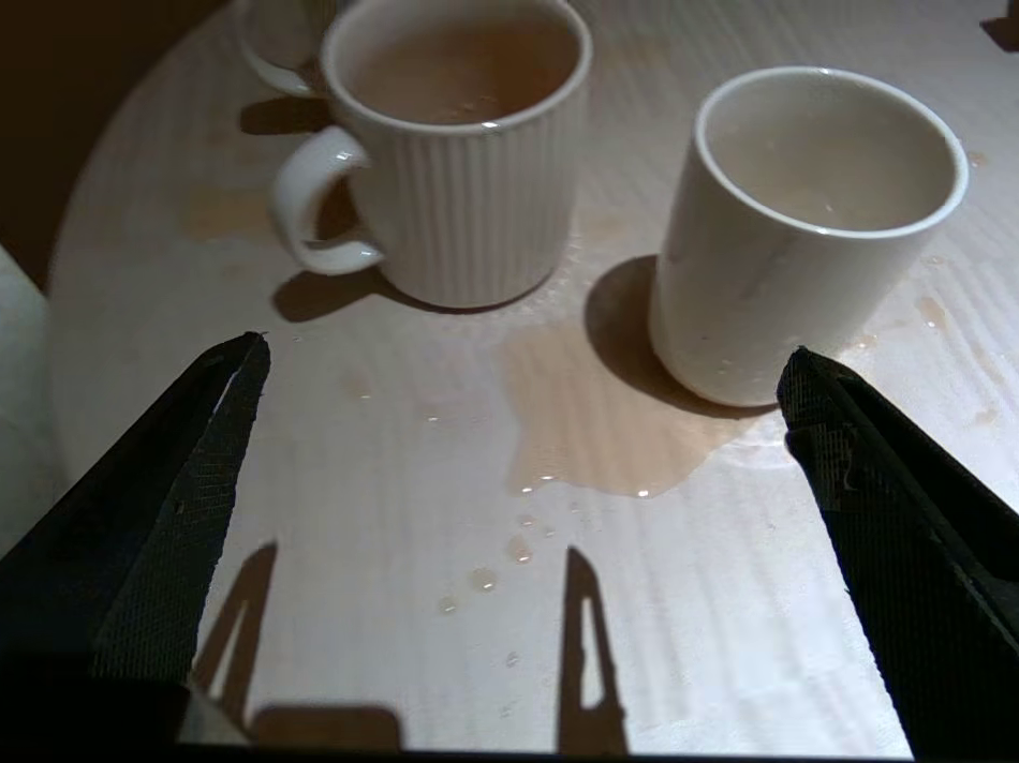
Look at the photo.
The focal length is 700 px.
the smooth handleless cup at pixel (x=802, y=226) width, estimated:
0.079 m
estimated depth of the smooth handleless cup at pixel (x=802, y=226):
0.195 m
